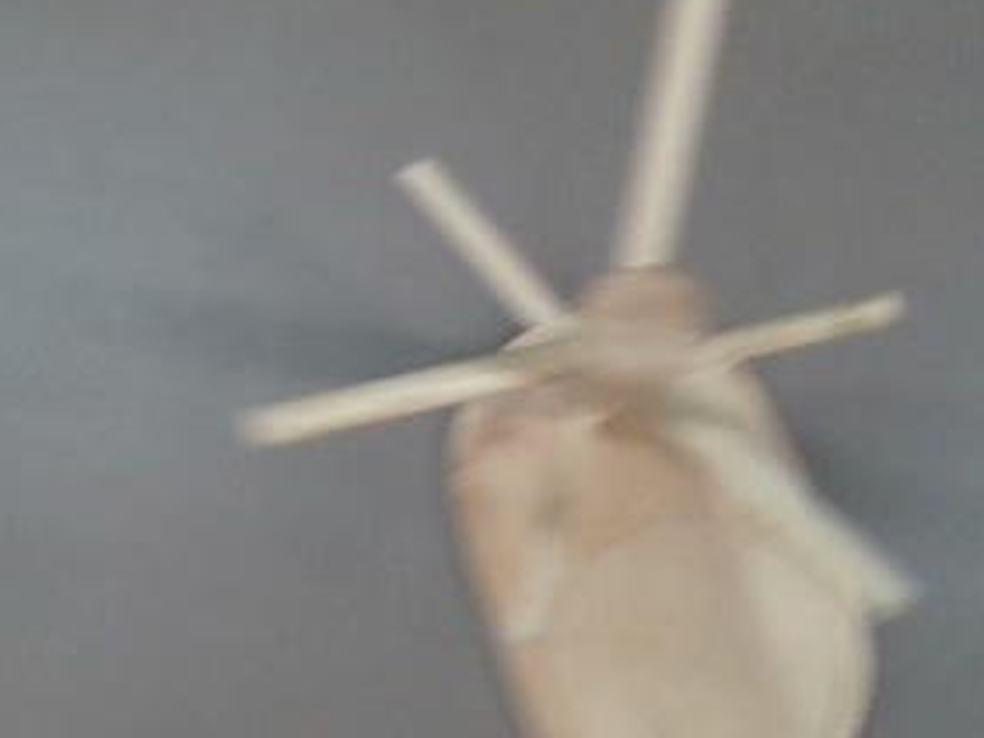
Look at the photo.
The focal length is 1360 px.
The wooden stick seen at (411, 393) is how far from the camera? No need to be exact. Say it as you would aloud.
Thirty-two centimetres
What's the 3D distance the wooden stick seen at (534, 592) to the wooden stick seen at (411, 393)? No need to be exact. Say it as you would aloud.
Twenty-five centimetres
